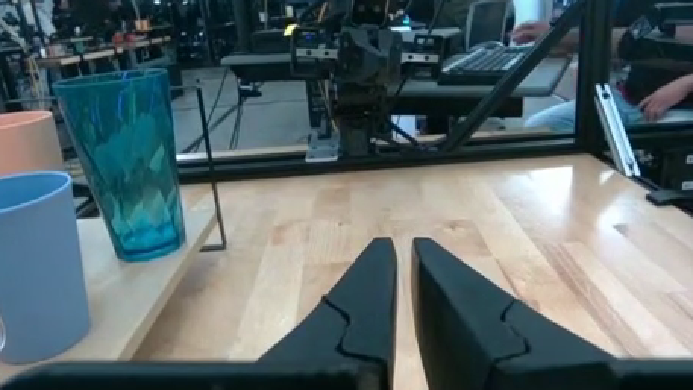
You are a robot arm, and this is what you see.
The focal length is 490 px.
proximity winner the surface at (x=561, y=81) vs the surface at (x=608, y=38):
the surface at (x=608, y=38)
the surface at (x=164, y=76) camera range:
414 mm
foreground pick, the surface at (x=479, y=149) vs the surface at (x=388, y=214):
the surface at (x=388, y=214)
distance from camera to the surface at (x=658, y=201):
555 mm
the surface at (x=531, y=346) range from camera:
61 mm
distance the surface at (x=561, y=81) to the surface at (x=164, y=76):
743 mm
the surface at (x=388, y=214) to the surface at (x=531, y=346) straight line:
540 mm
